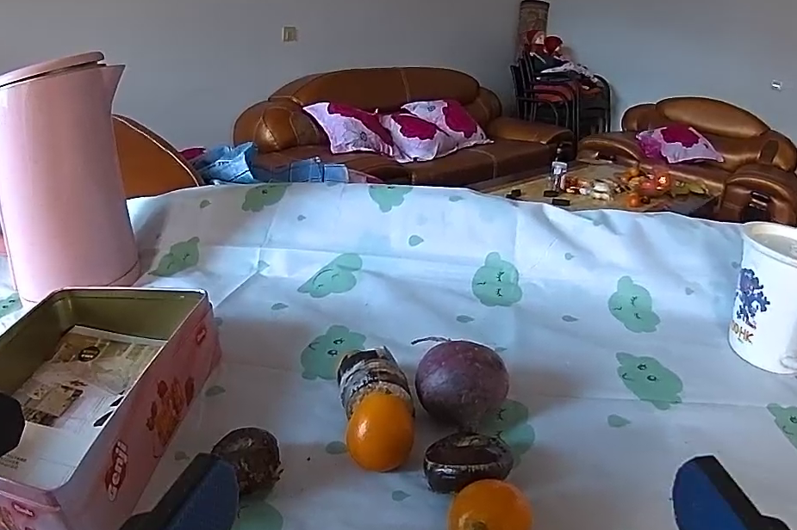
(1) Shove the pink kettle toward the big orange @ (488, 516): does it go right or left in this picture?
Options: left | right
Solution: right
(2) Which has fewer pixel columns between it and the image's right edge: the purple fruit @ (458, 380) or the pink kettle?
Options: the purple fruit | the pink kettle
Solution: the purple fruit
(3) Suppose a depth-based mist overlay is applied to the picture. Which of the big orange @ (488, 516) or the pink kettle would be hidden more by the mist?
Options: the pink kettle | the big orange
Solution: the pink kettle
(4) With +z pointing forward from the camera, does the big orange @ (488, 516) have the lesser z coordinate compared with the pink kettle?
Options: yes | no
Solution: yes
